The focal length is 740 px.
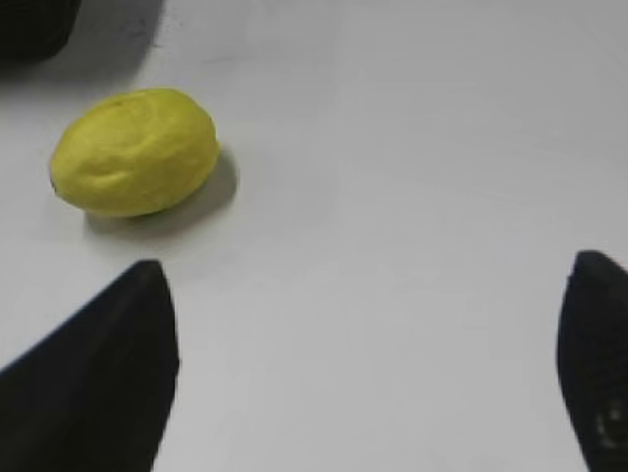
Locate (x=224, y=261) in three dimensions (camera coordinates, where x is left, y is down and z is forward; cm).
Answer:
(4.5, 1.2, 38.7)

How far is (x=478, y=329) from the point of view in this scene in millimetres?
358

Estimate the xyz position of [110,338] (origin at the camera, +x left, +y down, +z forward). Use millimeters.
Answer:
(25, 13, 98)

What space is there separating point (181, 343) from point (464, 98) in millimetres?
217

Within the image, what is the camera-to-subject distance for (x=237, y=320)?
368 mm

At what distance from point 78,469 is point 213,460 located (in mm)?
252

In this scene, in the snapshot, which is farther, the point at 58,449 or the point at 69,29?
the point at 69,29

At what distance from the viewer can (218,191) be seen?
0.412m

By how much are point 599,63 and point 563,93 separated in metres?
0.039

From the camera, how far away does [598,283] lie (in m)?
0.104

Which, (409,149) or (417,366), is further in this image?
(409,149)

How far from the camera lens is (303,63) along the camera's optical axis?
0.465m

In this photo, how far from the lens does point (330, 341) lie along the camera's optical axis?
1.179 ft

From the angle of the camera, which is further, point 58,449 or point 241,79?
point 241,79

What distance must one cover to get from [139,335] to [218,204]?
0.302m

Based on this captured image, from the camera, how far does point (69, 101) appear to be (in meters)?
0.453

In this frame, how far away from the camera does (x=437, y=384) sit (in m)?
0.345

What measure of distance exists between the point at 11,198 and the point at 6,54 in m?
0.102

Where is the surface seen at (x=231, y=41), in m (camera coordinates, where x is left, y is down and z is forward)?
(0.053, -0.125, 0.478)

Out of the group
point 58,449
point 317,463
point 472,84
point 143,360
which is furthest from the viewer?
point 472,84

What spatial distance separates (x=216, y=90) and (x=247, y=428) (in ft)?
0.683

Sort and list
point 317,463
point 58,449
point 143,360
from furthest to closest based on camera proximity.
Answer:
point 317,463
point 143,360
point 58,449

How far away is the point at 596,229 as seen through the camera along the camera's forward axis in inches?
15.18
